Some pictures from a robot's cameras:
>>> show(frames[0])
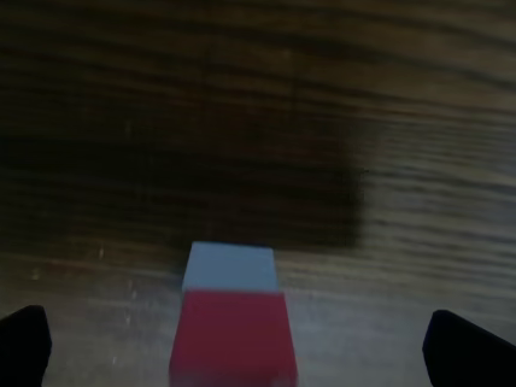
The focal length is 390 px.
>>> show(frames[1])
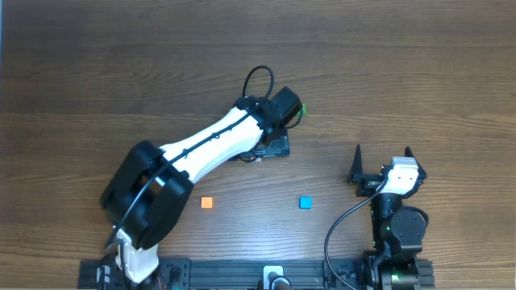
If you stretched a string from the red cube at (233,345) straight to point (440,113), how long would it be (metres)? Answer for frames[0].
0.086 m.
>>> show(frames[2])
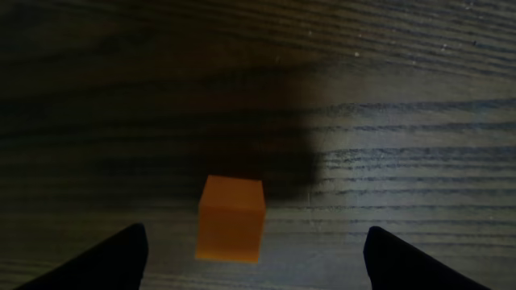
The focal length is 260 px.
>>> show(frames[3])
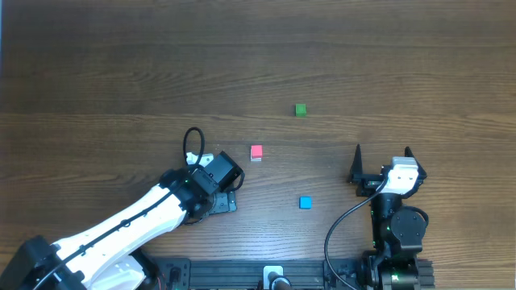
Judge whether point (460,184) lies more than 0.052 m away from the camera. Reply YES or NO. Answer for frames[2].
YES.
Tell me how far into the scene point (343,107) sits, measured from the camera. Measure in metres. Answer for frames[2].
0.114 m.
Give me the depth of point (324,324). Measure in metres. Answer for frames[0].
0.137 m.
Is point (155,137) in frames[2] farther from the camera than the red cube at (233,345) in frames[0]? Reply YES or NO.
YES.
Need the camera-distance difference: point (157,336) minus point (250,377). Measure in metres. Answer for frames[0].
0.059 m.
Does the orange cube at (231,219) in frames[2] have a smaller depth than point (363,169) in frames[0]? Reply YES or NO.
YES.
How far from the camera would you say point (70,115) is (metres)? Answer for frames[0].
0.110 m.
